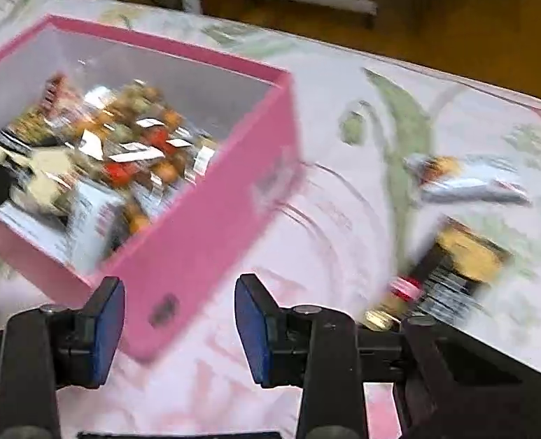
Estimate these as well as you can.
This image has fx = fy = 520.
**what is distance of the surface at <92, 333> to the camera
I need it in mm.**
Approximately 102 mm.

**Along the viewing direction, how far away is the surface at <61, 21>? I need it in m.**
I'd say 0.467 m.

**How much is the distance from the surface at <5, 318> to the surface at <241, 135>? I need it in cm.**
23.9 cm

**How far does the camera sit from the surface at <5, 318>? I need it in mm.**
Somewhere near 375 mm.

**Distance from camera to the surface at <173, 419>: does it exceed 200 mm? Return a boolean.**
True

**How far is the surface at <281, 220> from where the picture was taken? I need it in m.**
Approximately 0.417 m.

